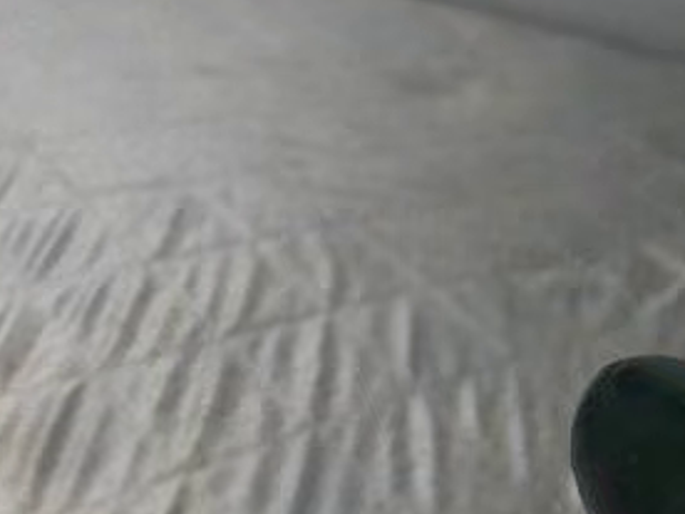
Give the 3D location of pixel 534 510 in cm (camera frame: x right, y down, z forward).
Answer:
(11.8, 15.8, 63.7)

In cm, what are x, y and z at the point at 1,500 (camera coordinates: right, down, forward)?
(-18.5, 13.3, 52.5)

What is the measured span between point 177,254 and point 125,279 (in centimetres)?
5.5

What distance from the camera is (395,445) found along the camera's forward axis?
0.65 meters

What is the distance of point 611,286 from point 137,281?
416mm

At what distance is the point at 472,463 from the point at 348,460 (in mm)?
85

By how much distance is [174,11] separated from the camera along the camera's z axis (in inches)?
45.77

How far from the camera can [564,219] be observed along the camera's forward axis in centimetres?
98.2

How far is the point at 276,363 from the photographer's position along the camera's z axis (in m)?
0.68

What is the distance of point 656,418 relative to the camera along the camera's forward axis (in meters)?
0.10

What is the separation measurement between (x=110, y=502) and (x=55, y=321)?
16.1 centimetres

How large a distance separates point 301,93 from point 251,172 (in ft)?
0.65

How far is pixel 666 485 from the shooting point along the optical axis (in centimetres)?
9.2

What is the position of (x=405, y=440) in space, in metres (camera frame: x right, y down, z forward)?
(0.040, 0.120, 0.658)

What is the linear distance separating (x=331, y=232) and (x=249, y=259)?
9.3 centimetres

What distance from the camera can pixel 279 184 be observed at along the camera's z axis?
0.89 m

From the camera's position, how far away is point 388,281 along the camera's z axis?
2.652 feet

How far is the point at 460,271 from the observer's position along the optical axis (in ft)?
2.79
